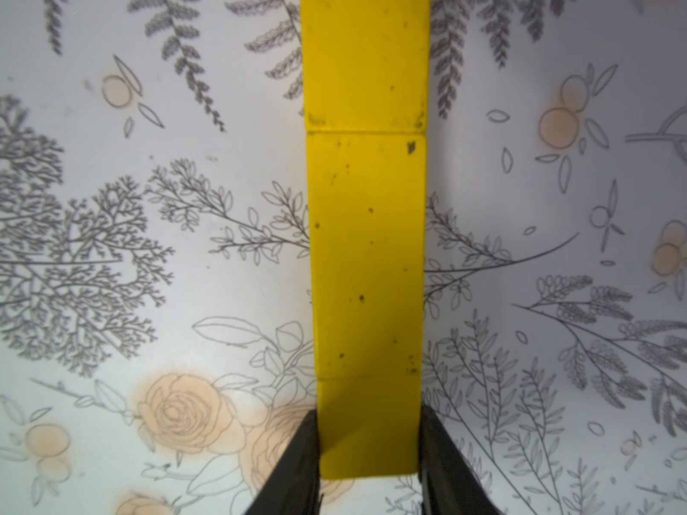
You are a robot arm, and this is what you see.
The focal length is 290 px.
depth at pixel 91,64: 0.08 meters
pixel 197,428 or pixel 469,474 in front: pixel 469,474
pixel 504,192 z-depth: 0.09 meters
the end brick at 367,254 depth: 0.07 meters
